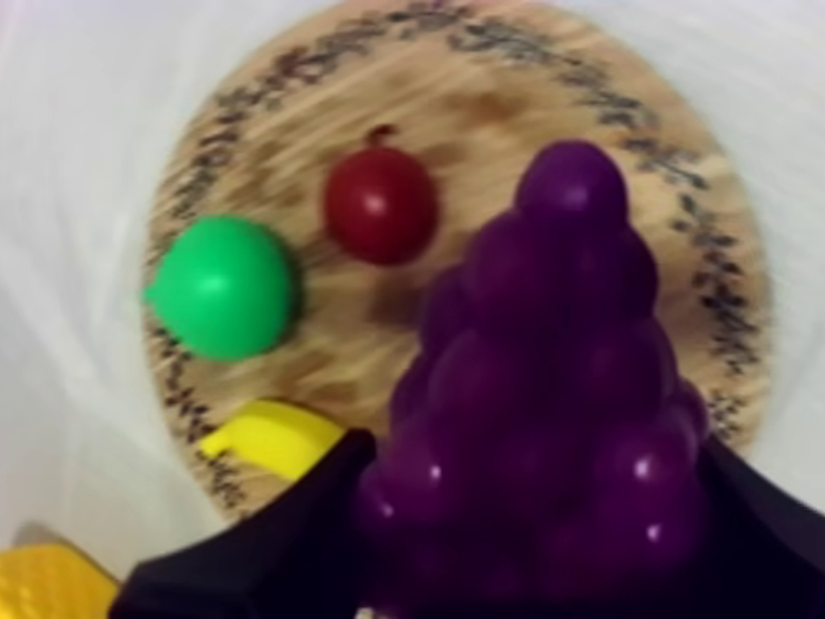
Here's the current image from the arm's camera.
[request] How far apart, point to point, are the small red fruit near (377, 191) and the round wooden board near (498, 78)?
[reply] approx. 8 centimeters
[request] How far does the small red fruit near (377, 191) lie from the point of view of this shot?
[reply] approx. 25 centimeters
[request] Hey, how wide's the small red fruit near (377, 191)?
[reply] approx. 5 centimeters
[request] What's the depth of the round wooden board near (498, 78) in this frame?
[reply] approx. 27 centimeters
